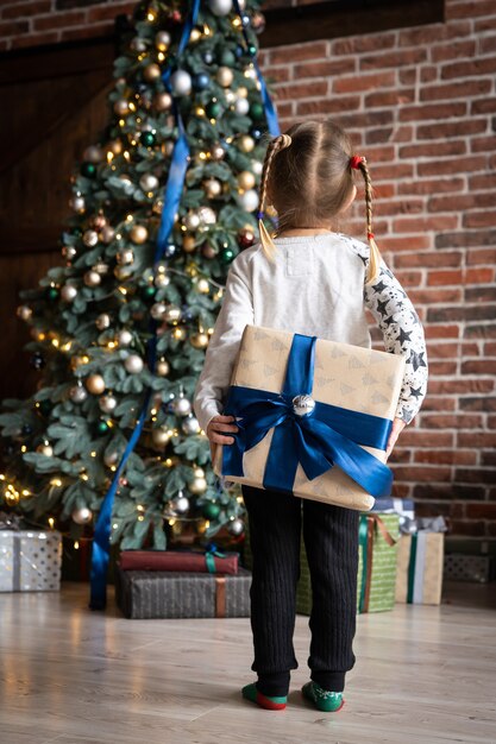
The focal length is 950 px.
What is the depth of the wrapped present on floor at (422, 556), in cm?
330.9
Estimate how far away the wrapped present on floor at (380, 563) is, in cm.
311.5
